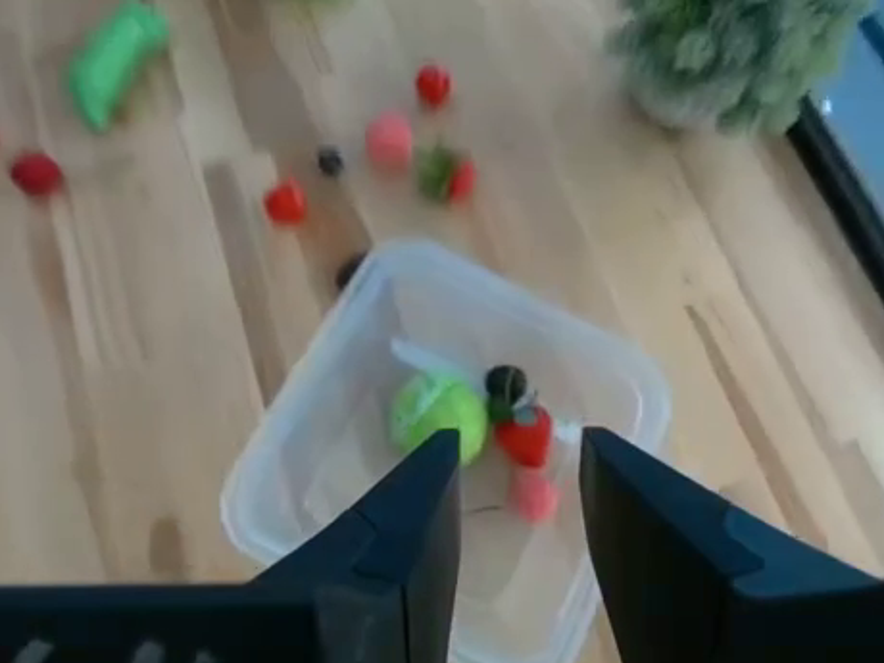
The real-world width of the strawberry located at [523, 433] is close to 3.0 cm.
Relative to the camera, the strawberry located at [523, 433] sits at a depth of 33.9 cm.
